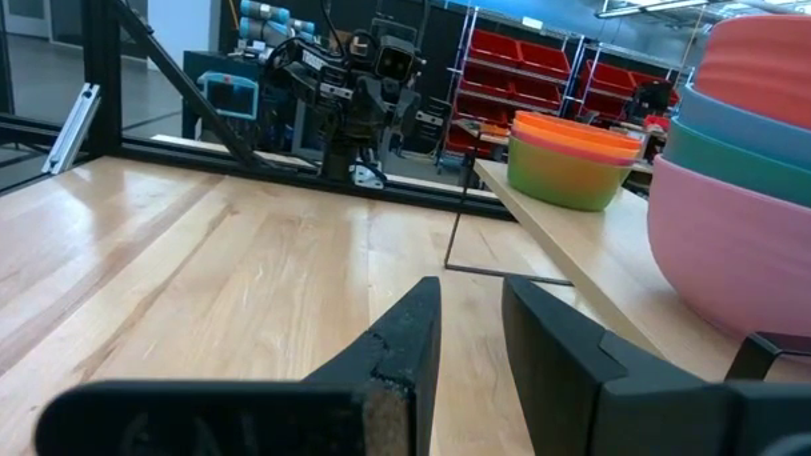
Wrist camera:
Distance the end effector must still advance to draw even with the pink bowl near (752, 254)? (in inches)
2.6 inches
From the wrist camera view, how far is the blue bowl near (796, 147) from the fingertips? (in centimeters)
14.2 centimeters
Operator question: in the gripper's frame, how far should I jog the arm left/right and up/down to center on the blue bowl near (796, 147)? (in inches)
Right: 4.9 inches and up: 1.0 inches
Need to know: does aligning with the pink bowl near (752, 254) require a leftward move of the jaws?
No
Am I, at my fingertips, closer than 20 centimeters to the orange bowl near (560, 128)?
No
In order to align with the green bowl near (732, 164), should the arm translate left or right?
Right
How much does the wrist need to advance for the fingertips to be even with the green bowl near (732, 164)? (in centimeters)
7.6 centimeters
